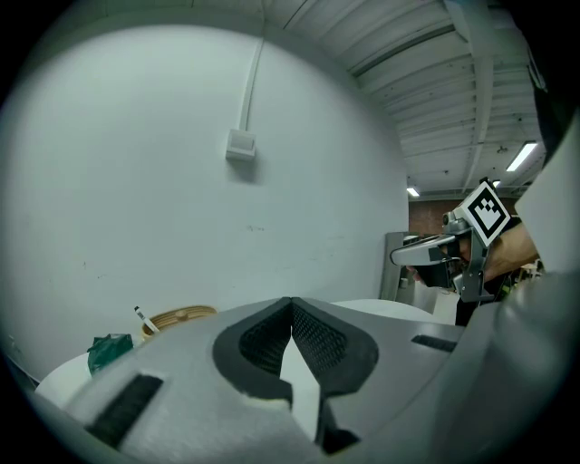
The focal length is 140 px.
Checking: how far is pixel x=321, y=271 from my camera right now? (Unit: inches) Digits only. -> 24.3
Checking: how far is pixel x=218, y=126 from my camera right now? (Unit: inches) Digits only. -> 14.1
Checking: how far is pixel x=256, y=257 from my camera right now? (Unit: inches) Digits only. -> 17.9
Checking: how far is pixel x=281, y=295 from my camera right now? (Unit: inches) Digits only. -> 20.0
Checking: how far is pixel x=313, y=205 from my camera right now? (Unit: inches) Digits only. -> 22.8
